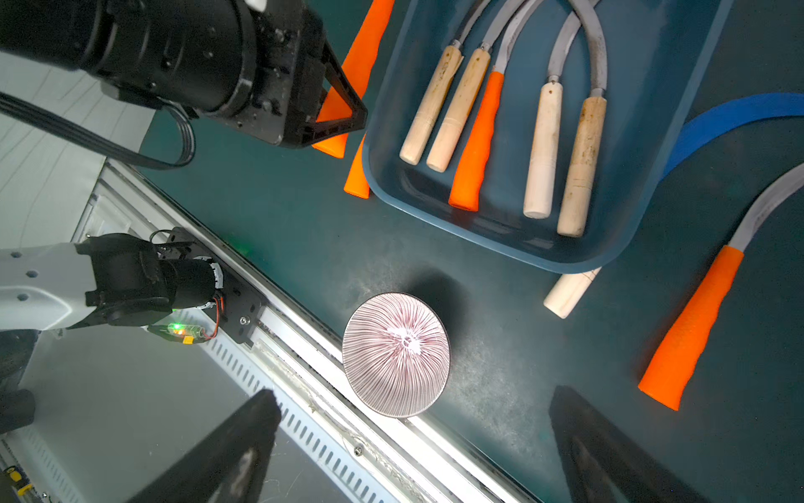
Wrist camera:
- left or right from the fingertips to the orange-handled sickle at [465, 196]: Right.
- the blue tub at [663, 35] position wrt fingertips: Right 24.9 cm, then up 13.8 cm, then forward 27.1 cm.
- depth to the orange-handled sickle at [465, 196]: 30.1 cm.
